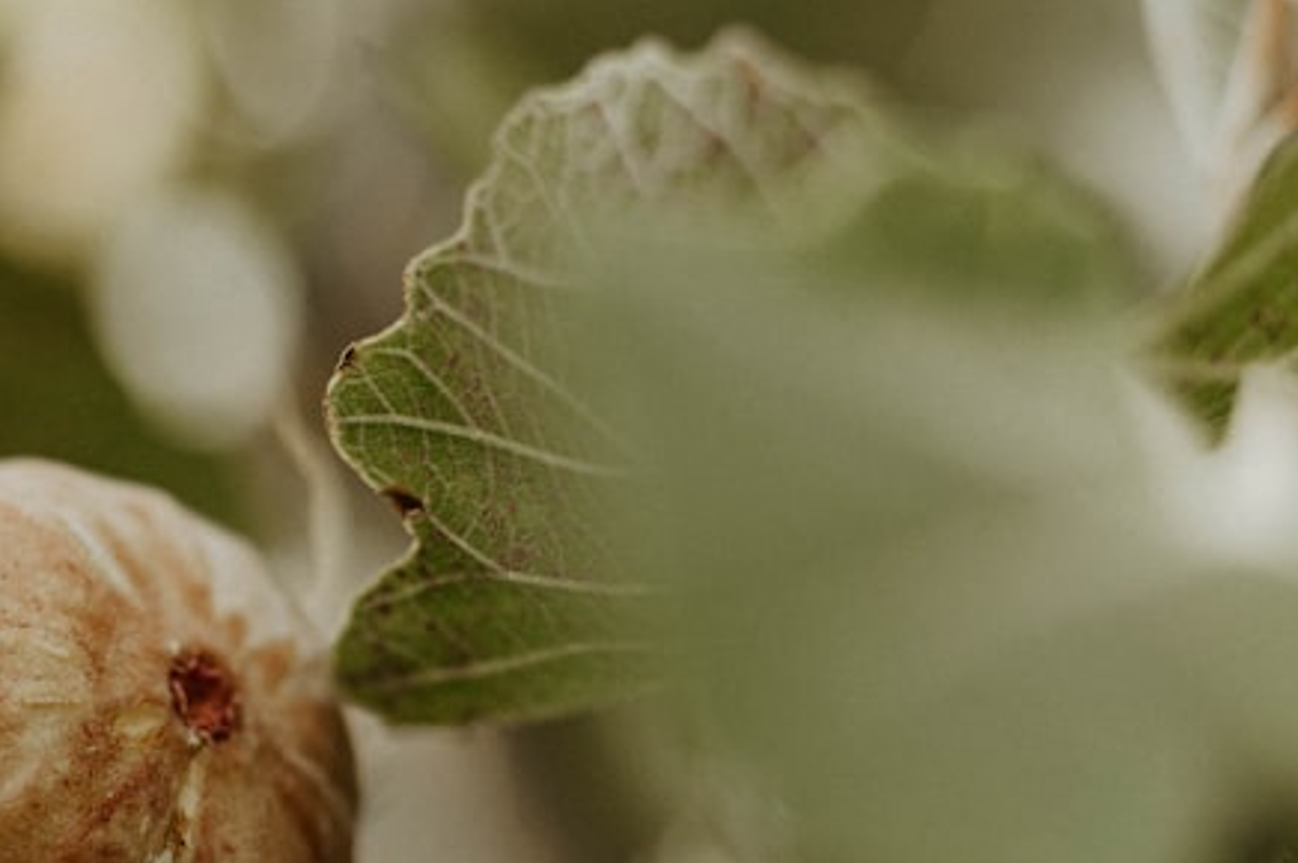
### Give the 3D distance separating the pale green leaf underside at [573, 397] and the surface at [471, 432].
8 millimeters

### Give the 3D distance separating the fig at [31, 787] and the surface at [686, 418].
88 millimeters

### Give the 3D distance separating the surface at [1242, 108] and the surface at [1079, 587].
141 millimeters

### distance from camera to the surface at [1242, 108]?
305 millimeters

